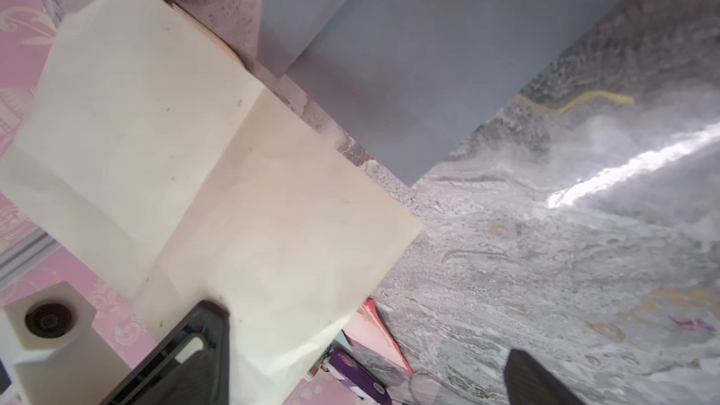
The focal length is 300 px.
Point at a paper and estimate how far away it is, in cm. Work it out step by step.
Location: (203, 174)
Edges: (46, 62), (342, 328)
Span in pixels = sqrt((342 - 46)^2 + (328 - 62)^2) = 398 px
Real span: about 18.7 cm
Depth = focal length * real span / span in pixels = 300 * 18.7 / 398 = 14.1 cm
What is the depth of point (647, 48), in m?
0.082
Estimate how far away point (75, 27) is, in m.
0.144
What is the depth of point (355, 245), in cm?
13.0
